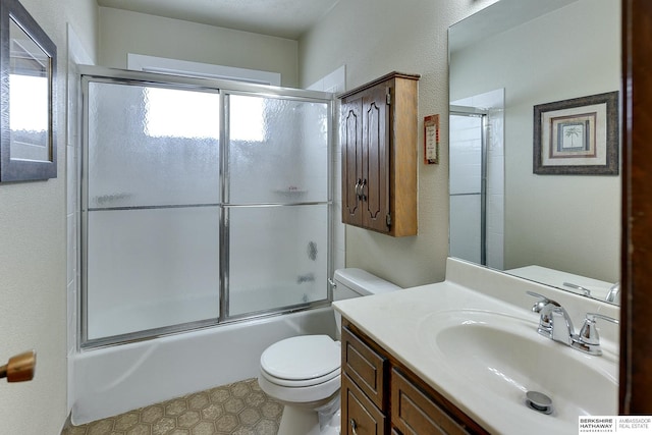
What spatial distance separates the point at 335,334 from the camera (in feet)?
7.89

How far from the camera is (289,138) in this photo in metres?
2.35

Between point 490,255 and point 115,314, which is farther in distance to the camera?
point 115,314

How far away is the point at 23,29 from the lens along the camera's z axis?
101 cm

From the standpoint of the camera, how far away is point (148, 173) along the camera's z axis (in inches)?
77.9

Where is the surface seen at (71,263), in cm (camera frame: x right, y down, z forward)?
(-129, 23, 173)

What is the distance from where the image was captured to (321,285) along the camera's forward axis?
253 cm

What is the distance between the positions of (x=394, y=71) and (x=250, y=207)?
1.21 m

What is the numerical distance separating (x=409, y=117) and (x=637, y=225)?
1443 millimetres

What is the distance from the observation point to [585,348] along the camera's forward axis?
878 millimetres

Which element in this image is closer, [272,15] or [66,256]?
[66,256]

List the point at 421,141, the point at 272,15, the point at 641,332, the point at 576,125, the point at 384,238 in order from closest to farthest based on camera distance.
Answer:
the point at 641,332 → the point at 576,125 → the point at 421,141 → the point at 384,238 → the point at 272,15

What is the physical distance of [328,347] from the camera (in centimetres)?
169

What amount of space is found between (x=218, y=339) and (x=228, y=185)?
0.96 m

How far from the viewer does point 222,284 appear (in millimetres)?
2213

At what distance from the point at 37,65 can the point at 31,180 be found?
0.40m

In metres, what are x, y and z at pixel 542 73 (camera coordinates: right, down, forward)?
(0.71, -0.47, 1.11)

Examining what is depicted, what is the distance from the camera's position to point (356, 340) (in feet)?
3.68

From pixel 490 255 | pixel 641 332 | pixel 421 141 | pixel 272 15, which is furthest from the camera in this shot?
pixel 272 15

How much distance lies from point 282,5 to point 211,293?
205 cm

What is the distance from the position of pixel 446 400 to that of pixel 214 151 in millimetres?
1861

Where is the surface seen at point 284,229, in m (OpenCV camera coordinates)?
(-0.29, 0.09, 2.40)

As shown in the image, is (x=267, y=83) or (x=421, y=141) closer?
(x=421, y=141)
